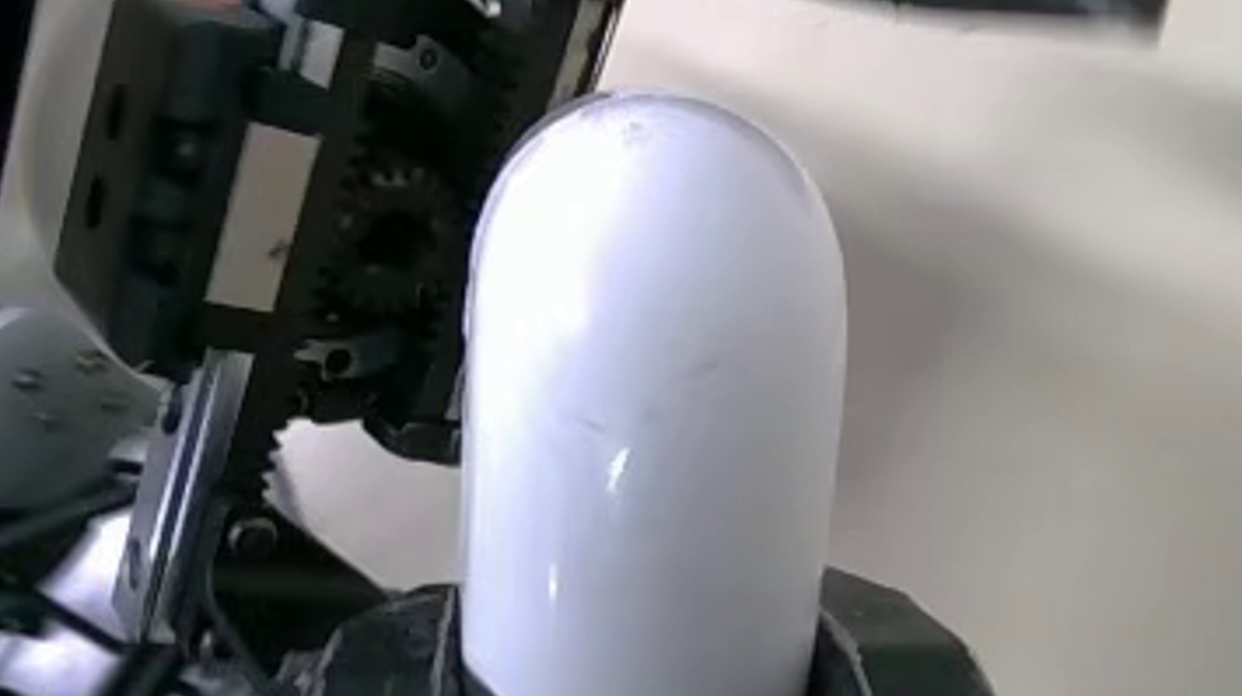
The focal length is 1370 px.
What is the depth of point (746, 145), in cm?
7.9
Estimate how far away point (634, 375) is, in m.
0.073
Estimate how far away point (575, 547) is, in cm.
7.4
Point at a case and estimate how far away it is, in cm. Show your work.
Pixel: (641, 480)
Opposite edges: (463, 524), (826, 535)
Span in pixels = √((826 − 463)² + (535 − 524)²) = 363 px
Physical span ≈ 2.1 cm
Distance = focal length × physical span / span in pixels = 1370 × 2.1 / 363 = 7.9 cm
